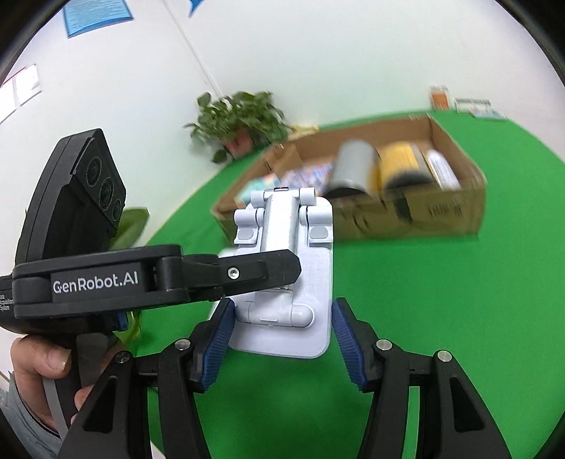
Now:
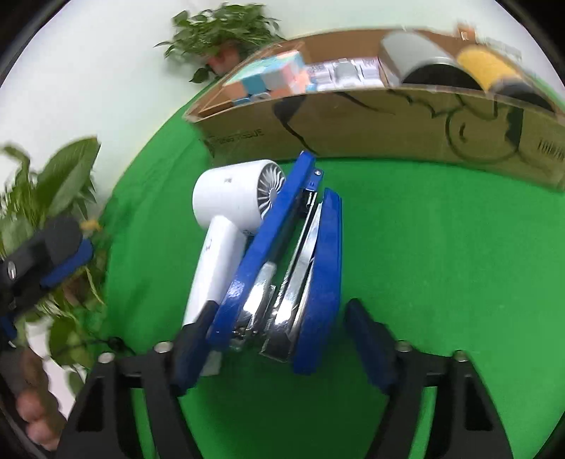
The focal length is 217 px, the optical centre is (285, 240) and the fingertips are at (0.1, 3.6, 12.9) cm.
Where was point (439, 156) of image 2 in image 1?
[357, 236]
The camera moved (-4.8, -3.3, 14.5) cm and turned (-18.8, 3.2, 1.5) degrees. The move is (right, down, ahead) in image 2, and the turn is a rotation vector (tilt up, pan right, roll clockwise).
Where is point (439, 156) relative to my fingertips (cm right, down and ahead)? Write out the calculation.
In image 1: (357, 236)
Lens distortion: too large to triangulate
Estimated depth ≈ 14.1 cm
Right of the camera ≈ 13.1 cm
Down from the camera ≈ -7.2 cm
From the fingertips = (right, down, depth) - fingertips = (13.1, -7.2, 14.1) - (0.1, 3.6, 12.9) = (13.0, -10.8, 1.2) cm
Would the fingertips close on that exact spot? no
